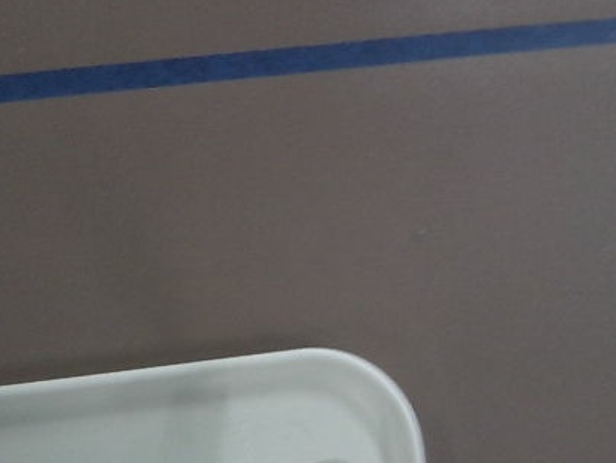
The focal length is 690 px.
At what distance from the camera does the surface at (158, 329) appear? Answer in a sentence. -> It's about 8.6 inches away.
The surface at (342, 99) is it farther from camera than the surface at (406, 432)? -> Yes.
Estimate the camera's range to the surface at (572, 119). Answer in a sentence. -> That's 9.9 inches.
